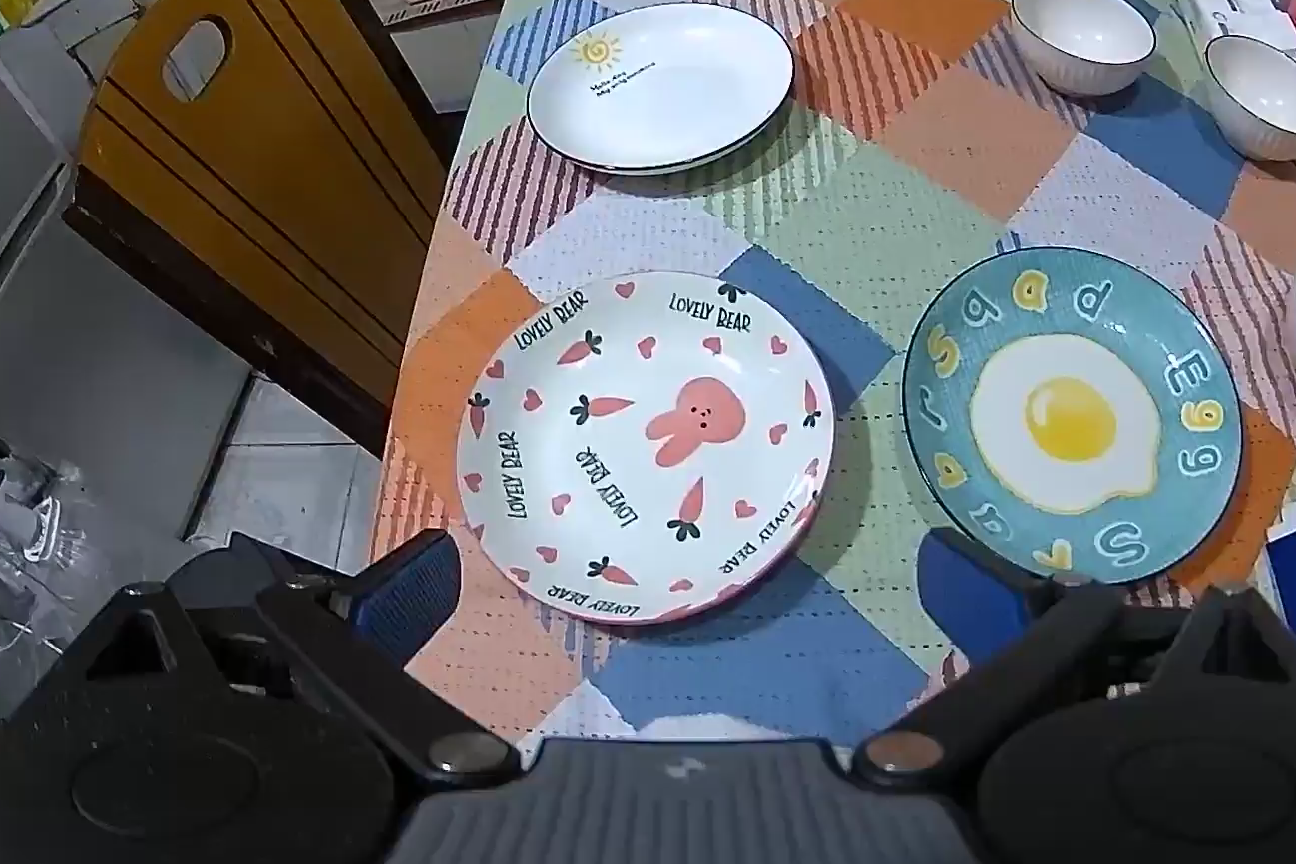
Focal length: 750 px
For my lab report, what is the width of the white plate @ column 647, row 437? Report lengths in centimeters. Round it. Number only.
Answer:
20
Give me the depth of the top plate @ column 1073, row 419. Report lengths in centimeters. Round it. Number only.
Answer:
37
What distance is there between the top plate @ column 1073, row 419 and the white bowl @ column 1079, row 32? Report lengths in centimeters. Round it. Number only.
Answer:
35
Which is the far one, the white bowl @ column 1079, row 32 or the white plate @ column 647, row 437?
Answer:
white bowl
